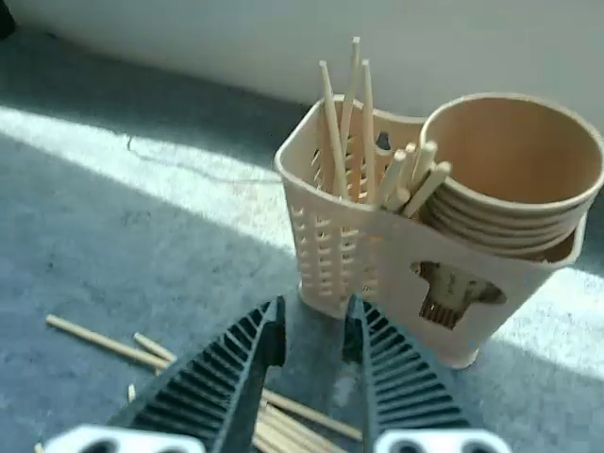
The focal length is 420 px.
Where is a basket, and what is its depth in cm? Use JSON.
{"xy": [355, 247], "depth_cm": 24.0}
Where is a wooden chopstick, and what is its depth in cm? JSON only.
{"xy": [55, 321], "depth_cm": 33.2}
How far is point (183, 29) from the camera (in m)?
0.481
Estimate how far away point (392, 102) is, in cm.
44.1
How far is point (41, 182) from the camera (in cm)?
42.6
